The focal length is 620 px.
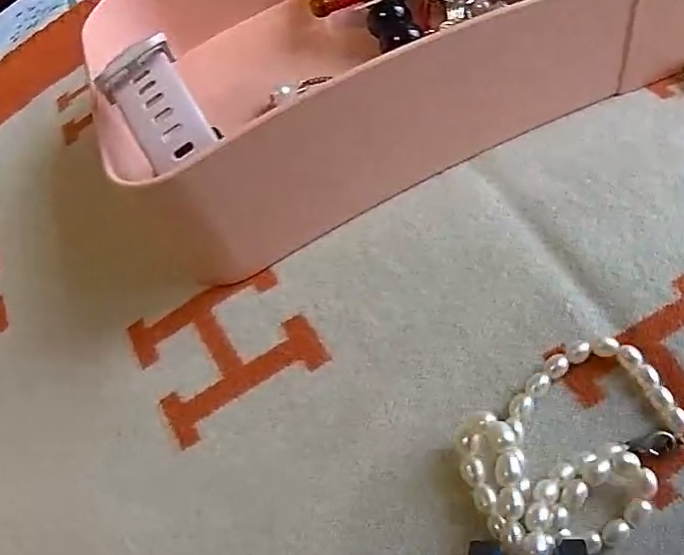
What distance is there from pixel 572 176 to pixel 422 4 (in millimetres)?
87

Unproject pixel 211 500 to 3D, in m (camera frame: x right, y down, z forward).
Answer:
(-0.034, 0.052, 0.142)

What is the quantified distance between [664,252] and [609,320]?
27 mm

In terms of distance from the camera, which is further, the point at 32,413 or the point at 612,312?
the point at 32,413

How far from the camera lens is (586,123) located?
0.173 metres

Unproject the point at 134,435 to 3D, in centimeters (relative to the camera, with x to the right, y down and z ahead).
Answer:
(-5.8, 3.9, 15.7)

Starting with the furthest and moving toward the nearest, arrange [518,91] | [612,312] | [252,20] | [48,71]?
1. [48,71]
2. [252,20]
3. [518,91]
4. [612,312]

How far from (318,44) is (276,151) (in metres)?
0.096

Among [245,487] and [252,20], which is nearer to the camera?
[245,487]

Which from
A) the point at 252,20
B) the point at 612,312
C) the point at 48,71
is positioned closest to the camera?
the point at 612,312

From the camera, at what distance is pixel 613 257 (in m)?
0.147

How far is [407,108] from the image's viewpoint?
0.151 metres

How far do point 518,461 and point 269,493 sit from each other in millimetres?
59

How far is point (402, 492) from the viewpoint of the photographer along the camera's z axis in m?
0.130

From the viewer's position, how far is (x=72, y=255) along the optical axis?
0.201 m

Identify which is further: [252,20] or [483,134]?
[252,20]

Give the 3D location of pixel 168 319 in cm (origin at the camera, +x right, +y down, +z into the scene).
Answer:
(-5.1, 1.0, 17.3)

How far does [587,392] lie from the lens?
131 mm

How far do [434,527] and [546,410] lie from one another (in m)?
0.037

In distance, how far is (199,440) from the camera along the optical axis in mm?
151

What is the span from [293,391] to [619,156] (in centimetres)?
11.2

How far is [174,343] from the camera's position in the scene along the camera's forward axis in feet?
0.552

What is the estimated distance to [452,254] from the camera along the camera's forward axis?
0.521 ft
